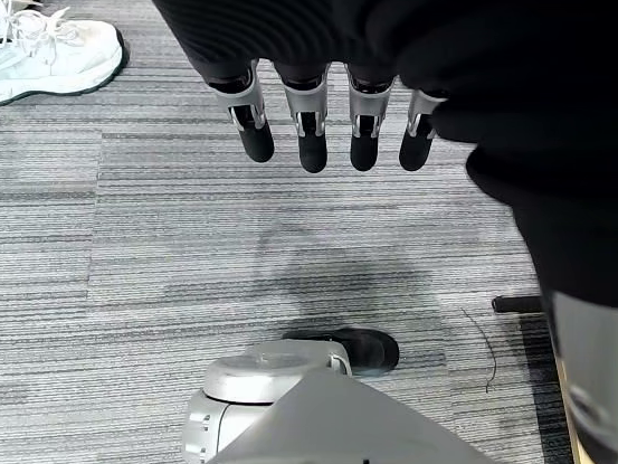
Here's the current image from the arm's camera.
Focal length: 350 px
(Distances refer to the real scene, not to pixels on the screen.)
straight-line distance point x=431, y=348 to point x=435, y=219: 19.5 centimeters
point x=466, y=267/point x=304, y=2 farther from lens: point x=466, y=267
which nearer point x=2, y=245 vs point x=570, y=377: point x=570, y=377
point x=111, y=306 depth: 49.6 centimeters
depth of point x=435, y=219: 54.0 centimeters
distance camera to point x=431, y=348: 49.2 centimeters
